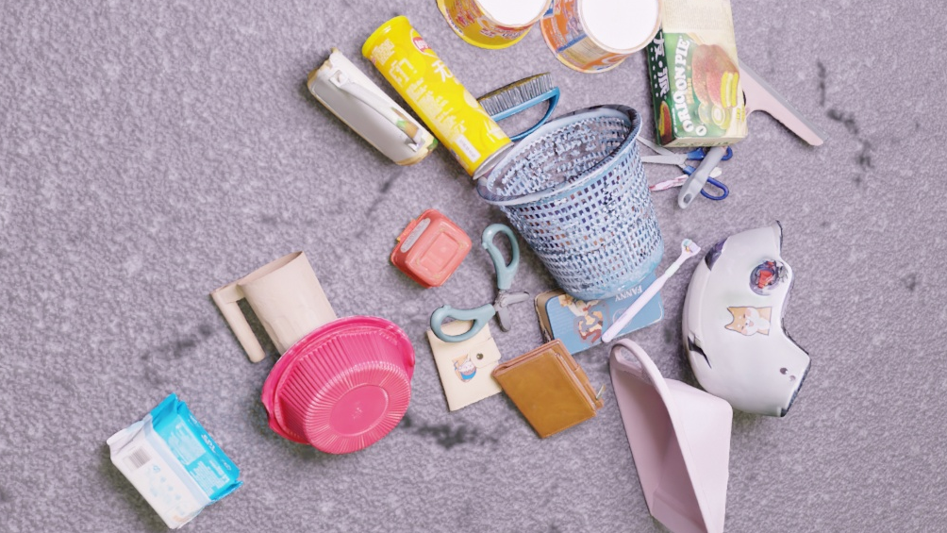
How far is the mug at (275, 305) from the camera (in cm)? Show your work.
Edge pixels: (230, 329), (320, 285)
Real size across the line of sight ≈ 12.2 cm
Size in the image = √((320 - 230)² + (329 - 285)²) = 100 px
Focal length ≈ 870 px
Distance from the camera = focal length × real size / size in the image = 870 × 12.2 / 100 = 106.1 cm
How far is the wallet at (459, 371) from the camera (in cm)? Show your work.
Edge pixels: (455, 320), (480, 401)
Real size across the line of sight ≈ 11.3 cm
Size in the image = √((480 - 455)² + (401 - 320)²) = 85 px
Distance from the camera = focal length × real size / size in the image = 870 × 11.3 / 85 = 115.7 cm
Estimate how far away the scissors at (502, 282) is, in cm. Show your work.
Edge pixels: (510, 227), (440, 339)
Real size across the line of sight ≈ 17.2 cm
Size in the image = √((510 - 440)² + (339 - 227)²) = 132 px
Distance from the camera = focal length × real size / size in the image = 870 × 17.2 / 132 = 113.4 cm
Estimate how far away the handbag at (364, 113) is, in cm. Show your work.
Edge pixels: (318, 66), (421, 159)
Real size across the line of sight ≈ 16.5 cm
Size in the image = √((421 - 318)² + (159 - 66)²) = 139 px
Distance from the camera = focal length × real size / size in the image = 870 × 16.5 / 139 = 103.3 cm
